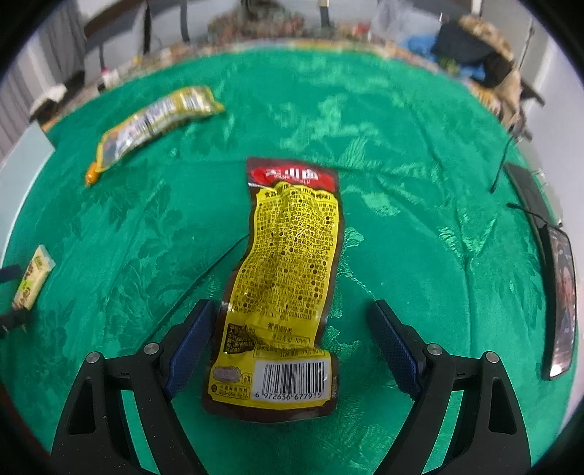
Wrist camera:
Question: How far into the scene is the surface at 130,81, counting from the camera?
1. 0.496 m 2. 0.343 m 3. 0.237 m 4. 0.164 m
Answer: 2

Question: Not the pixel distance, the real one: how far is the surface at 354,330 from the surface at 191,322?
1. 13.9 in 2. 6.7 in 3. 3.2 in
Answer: 3

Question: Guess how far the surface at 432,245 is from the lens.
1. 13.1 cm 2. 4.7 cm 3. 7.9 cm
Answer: 1

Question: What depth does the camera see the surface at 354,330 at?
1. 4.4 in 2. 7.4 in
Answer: 1

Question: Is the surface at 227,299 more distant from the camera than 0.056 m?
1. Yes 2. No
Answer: 1

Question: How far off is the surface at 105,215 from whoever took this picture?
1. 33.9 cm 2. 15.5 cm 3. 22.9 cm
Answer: 2

